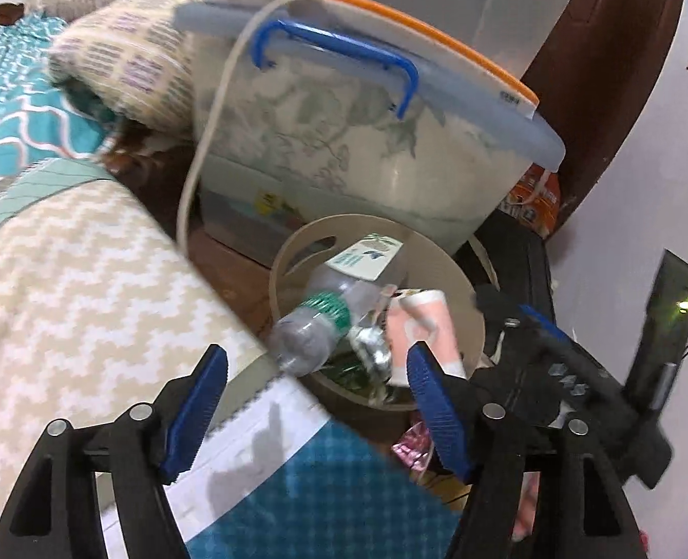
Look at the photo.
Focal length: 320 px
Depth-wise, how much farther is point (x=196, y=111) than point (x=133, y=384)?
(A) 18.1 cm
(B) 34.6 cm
A

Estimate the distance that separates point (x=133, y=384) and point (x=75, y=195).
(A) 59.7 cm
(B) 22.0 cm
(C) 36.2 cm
B

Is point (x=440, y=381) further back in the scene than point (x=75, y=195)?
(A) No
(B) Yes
A

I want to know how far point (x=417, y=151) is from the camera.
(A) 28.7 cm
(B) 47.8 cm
A

